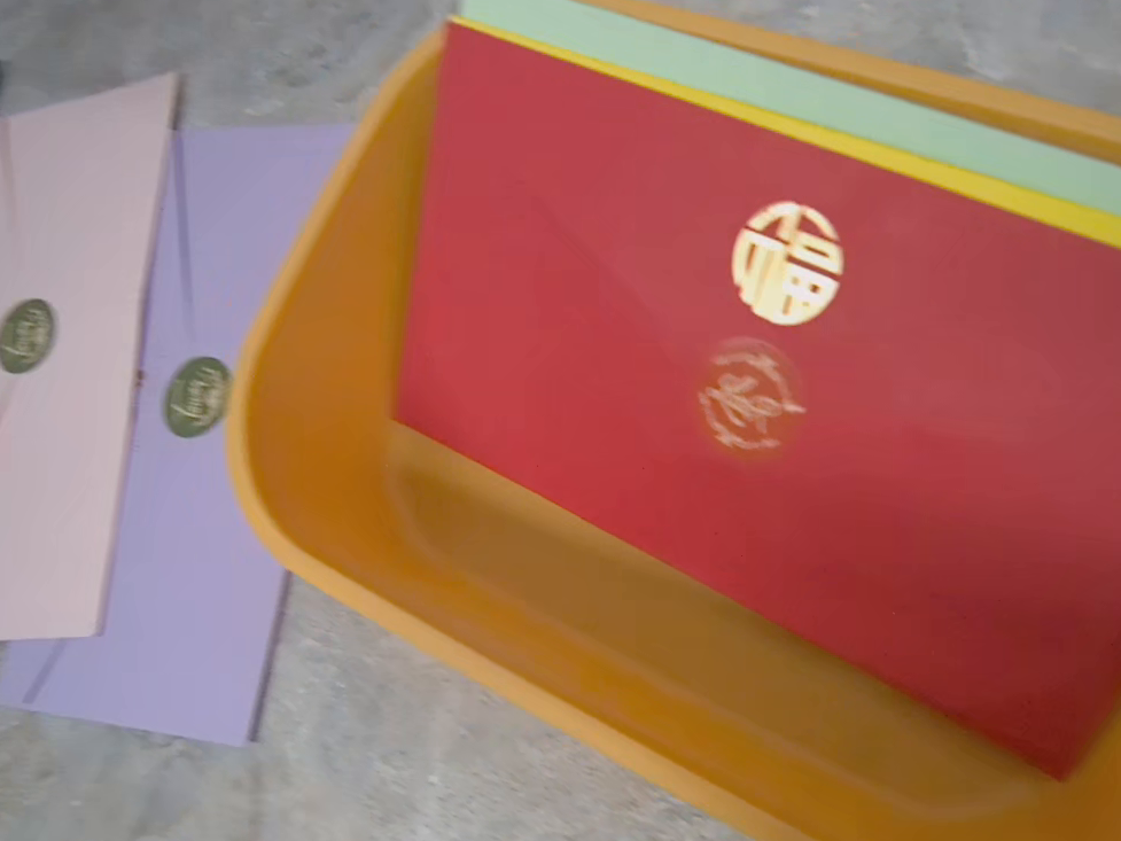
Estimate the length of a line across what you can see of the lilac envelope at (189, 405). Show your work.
Physical span ≈ 22.1 cm
Edges: (121, 725), (250, 127)
Span in pixels = sqrt((250 - 121)^2 + (725 - 127)^2) = 612 px
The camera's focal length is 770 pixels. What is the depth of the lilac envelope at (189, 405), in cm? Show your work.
Distance = focal length * physical span / span in pixels = 770 * 22.1 / 612 = 27.8 cm
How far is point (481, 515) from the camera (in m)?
0.251
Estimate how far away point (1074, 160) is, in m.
0.158
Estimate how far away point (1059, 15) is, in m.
0.252
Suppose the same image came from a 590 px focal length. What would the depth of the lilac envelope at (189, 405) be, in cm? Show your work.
Distance = focal length * physical span / span in pixels = 590 * 22.1 / 612 = 21.3 cm
